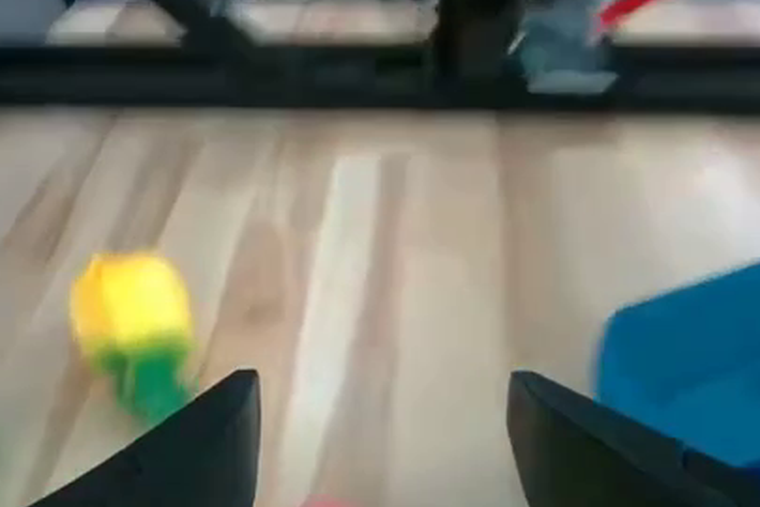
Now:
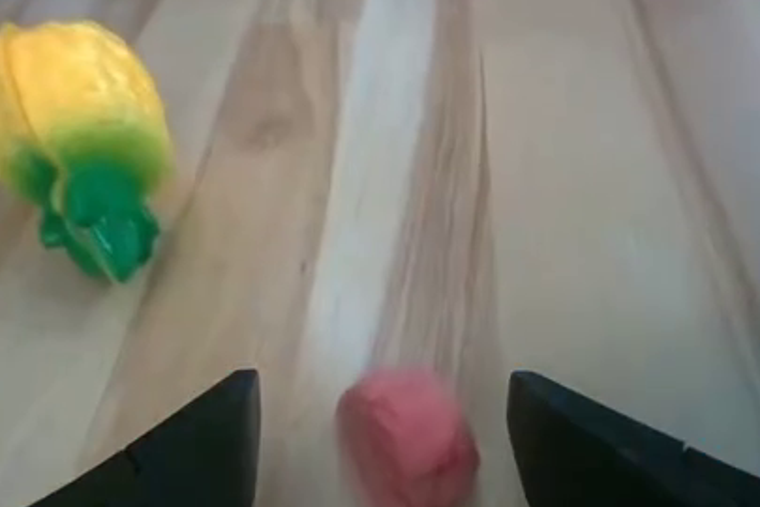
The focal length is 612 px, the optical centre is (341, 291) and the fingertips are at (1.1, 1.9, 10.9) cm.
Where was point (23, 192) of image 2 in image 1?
[103, 368]
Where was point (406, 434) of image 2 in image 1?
out of view
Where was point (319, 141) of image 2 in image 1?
[290, 325]
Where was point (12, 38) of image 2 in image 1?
[101, 266]
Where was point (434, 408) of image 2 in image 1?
out of view
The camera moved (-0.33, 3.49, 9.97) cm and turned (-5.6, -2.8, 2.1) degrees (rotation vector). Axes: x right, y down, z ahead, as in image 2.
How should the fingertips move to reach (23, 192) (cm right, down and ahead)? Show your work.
Match in image 1: (103, 368)
Lens distortion: small
Corrected for the turn = (103, 368) rotated by (5.6, 2.8, -2.1) degrees = (140, 315)
Parallax in y = 315 - 192 = 123 px
Pixels from centre = 315 - 291 = 24 px
Depth = (focal length × move down - pixels from centre × move ahead) / parallax = (612 × 3.49 - 24 × 9.97) / 123 = (2135.88 - 239.28) / 123 = 1896.6 / 123 = 15.4 cm
Right of the camera = (x - centre x) × depth / focal length = (23 - 341) × 15.4 / 612 = -8.0 cm
Down from the camera = (y - centre y) × depth / focal length = (192 - 291) × 15.4 / 612 = -2.5 cm
Offset = (right, down, depth) - fingertips = (-8.0, -2.5, 15.4) - (1.1, 1.9, 10.9) = (-9.1, -4.4, 4.5) cm
Would closing now pinch that exact spot? no
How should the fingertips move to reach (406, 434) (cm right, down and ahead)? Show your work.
Match in image 1: out of view, so can't triangulate
Depth by eye ≈ 10.2 cm
Right of the camera = (x - centre x) × depth / focal length = (406 - 341) × 10.2 / 612 = 1.1 cm
Down from the camera = (y - centre y) × depth / focal length = (434 - 291) × 10.2 / 612 = 2.4 cm
Offset = (right, down, depth) - fingertips = (1.1, 2.4, 10.2) - (1.1, 1.9, 10.9) = (0.0, 0.5, -0.7) cm
Would closing now pinch that exact spot? yes
